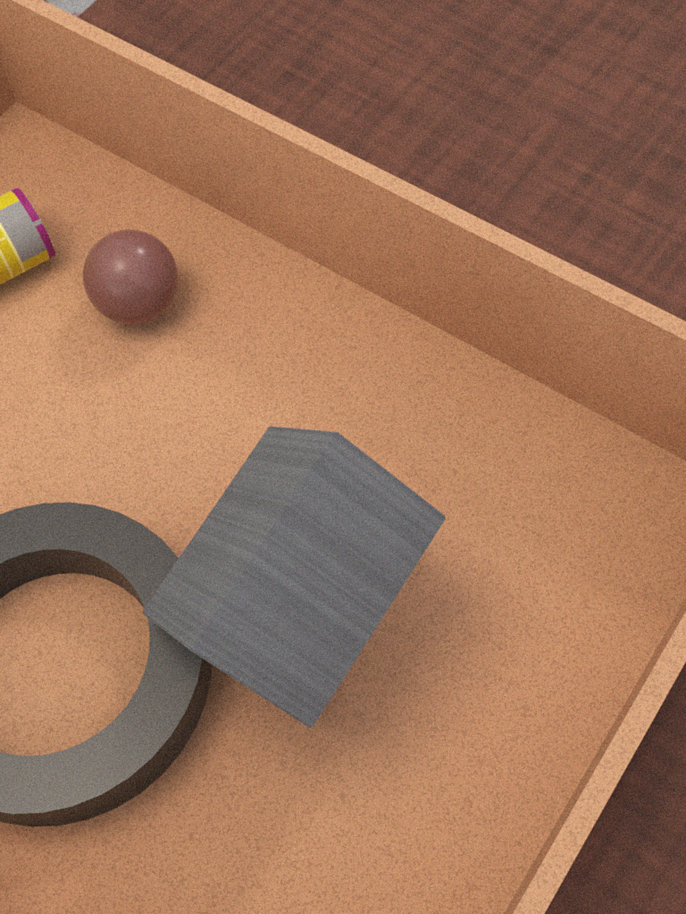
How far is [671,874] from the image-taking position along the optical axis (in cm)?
39.3

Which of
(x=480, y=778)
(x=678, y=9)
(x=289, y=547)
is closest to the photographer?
(x=289, y=547)

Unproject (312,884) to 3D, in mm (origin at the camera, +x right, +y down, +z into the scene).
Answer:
(-10, 146, 392)

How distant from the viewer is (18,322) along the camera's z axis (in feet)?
1.648

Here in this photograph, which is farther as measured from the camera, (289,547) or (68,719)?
(68,719)

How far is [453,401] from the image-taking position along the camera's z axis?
47.8cm

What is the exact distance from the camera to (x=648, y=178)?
534 mm

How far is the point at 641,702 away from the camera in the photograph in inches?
13.59

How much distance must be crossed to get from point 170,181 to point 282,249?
66mm

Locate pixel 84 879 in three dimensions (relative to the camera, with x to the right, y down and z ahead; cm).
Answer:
(-8.9, 14.5, 39.4)

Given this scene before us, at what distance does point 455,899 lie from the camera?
0.388 metres

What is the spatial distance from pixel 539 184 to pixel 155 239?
0.594 feet

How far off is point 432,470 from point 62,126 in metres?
0.255

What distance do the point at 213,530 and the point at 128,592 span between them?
6.8cm

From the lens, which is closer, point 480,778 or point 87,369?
point 480,778

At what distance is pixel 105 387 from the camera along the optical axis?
48.6 centimetres

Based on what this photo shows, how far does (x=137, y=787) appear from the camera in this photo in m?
0.400
